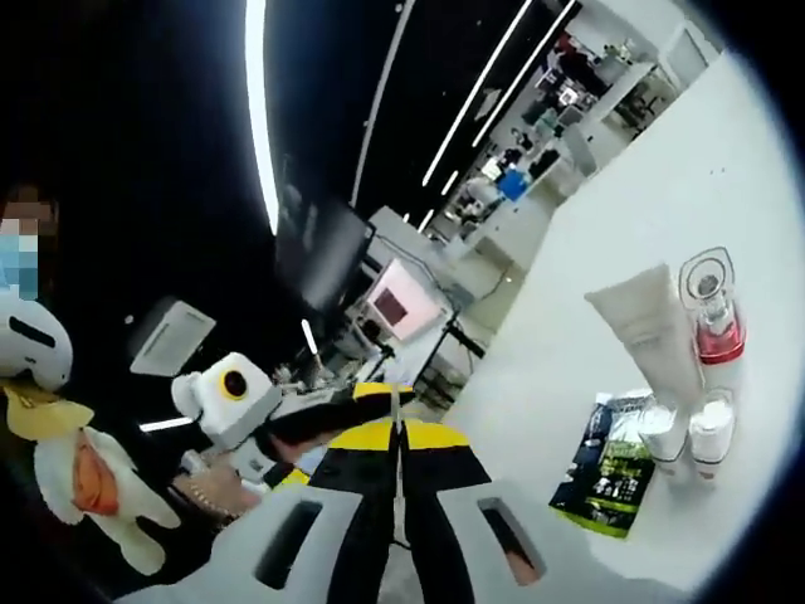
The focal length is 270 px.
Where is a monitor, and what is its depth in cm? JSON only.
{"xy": [400, 305], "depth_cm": 90.5}
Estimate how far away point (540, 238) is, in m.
2.480
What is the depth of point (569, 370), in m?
0.351
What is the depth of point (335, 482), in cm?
6.3
